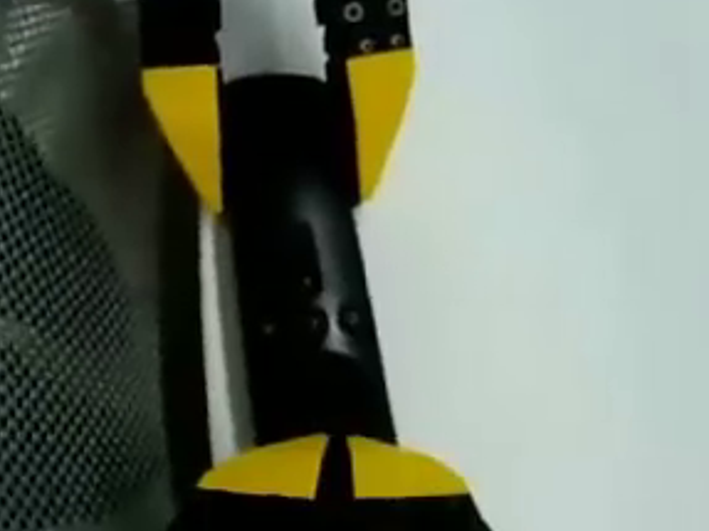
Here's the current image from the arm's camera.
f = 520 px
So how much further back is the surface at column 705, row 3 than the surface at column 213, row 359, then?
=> Close to 10.4 cm.
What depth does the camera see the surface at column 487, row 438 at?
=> The depth is 15.3 cm.
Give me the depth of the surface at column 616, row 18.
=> Looks like 22.4 cm.
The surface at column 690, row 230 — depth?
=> The surface at column 690, row 230 sits about 18.9 cm away.
